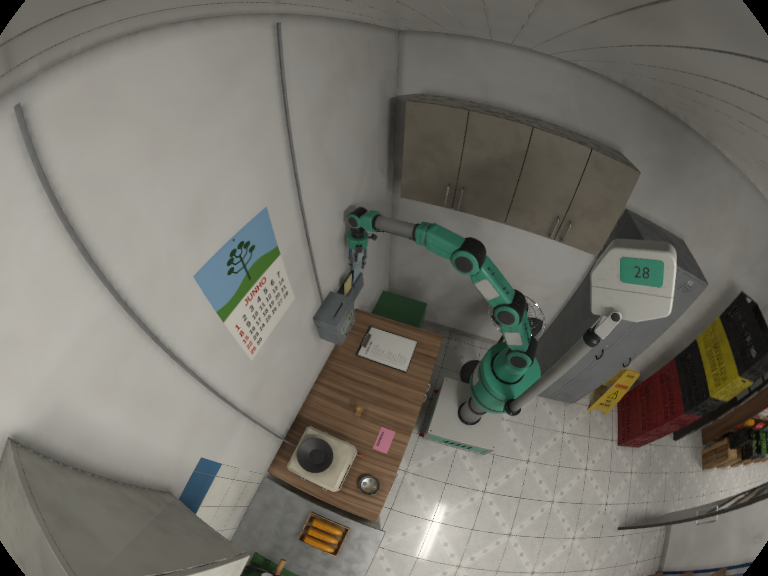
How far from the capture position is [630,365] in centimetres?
206.4

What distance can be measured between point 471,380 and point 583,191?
1178mm

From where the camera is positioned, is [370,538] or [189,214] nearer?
[189,214]

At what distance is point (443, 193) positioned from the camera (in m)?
1.393

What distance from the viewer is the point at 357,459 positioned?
118.9cm

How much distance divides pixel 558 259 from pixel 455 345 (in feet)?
4.388

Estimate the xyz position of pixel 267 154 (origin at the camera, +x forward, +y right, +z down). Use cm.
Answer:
(65.3, -31.9, -36.5)

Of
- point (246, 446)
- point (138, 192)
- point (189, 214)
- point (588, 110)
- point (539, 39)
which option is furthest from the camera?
point (588, 110)

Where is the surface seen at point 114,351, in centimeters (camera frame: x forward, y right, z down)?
(35.5, -53.6, 12.6)

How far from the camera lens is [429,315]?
8.835ft

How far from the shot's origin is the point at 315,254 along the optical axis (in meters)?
1.104

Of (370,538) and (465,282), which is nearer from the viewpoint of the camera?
(370,538)

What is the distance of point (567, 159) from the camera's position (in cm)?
98.8

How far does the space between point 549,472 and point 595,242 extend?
1.972 meters

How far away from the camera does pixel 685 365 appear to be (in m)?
1.360

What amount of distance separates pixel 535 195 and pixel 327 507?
1.872 meters

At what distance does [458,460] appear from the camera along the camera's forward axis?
191.1 centimetres

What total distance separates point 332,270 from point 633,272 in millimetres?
1188

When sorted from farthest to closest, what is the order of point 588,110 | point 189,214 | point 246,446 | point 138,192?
point 588,110 > point 246,446 > point 189,214 > point 138,192

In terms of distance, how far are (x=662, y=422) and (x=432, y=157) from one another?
9.271ft

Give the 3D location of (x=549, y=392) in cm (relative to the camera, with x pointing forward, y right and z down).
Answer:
(212.9, 153.5, 96.9)

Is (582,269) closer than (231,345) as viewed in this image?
No

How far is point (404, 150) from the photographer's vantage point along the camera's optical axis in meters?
1.292
